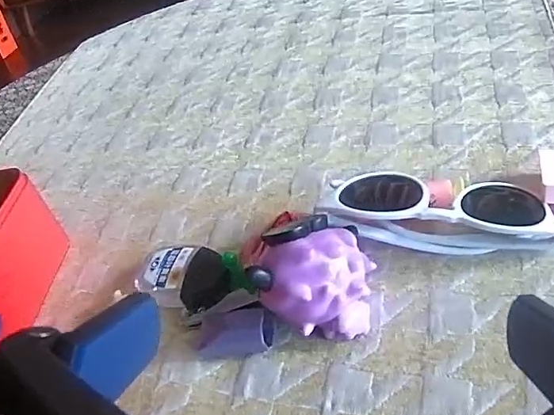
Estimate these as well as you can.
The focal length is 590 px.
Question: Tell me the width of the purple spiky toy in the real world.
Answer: 4.3 cm or so.

